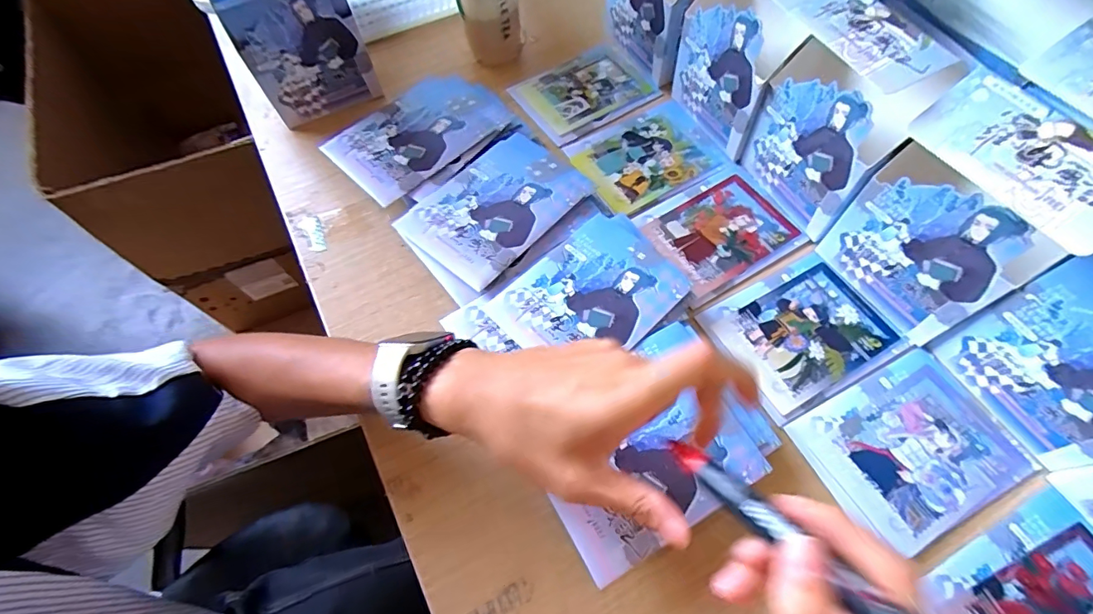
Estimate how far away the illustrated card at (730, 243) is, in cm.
45.8
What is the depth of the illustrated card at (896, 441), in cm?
36.0
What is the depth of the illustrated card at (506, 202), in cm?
44.5
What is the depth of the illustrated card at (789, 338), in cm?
40.9
